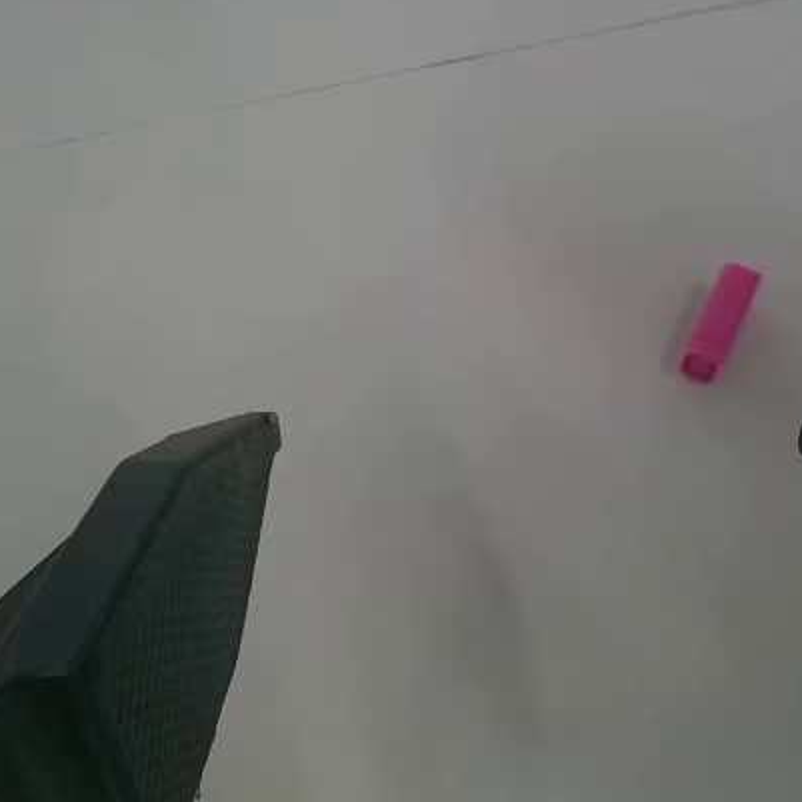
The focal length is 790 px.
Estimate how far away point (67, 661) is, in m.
0.055
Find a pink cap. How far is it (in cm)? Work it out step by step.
Location: (729, 307)
Edge pixels: (695, 378), (744, 267)
Size in pixels = √((744 - 695)² + (378 - 267)²) = 121 px
Real size ≈ 2.9 cm
Depth = focal length · real size / size in pixels = 790 · 2.9 / 121 = 18.9 cm
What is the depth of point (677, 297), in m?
0.205
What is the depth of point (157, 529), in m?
0.066
